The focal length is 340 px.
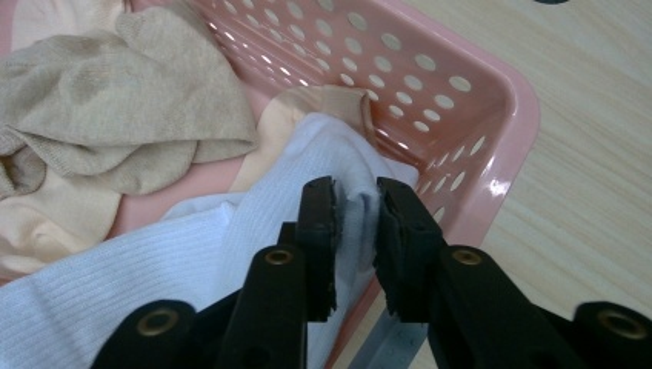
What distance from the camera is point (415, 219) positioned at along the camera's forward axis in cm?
7.8

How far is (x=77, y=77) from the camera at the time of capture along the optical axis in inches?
6.40

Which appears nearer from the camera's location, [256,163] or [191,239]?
[191,239]

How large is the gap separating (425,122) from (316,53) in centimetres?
6.4

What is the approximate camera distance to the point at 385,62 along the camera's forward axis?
0.458ft

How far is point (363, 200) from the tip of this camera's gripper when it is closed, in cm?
1.7

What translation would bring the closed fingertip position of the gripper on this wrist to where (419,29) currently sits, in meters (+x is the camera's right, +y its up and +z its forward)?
(0.023, 0.059, 0.001)

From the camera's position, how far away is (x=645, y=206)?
187 millimetres

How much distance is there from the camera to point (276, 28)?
17.0 centimetres

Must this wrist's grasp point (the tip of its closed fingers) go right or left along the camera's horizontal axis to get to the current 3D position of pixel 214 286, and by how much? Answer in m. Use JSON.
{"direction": "left", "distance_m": 0.060}

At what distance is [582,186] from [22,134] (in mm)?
295

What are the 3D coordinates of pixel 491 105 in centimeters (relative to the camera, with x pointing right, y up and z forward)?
(5.9, 2.8, 11.9)

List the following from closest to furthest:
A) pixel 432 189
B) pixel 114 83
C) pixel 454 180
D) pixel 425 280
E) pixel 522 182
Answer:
pixel 425 280 < pixel 454 180 < pixel 432 189 < pixel 114 83 < pixel 522 182

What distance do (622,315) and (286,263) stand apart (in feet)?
0.196

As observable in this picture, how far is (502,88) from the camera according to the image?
0.111 meters

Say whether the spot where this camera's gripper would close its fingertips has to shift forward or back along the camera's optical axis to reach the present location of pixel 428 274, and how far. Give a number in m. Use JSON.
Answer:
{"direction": "back", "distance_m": 0.038}

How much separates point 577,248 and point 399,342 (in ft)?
0.482

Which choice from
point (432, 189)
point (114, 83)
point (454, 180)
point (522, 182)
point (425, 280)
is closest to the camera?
point (425, 280)

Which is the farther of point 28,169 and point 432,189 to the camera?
point 28,169

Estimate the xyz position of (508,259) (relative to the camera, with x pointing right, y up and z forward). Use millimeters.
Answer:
(101, -41, 183)

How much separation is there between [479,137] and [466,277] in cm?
7.5

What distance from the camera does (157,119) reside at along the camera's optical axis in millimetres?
163

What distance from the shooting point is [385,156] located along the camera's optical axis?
0.618 feet

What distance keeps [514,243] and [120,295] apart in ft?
0.654

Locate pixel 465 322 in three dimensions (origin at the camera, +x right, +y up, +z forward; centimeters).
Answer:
(2.3, -2.3, 5.5)

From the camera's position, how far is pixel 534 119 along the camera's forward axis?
0.107 meters

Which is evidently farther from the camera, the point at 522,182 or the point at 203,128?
the point at 522,182
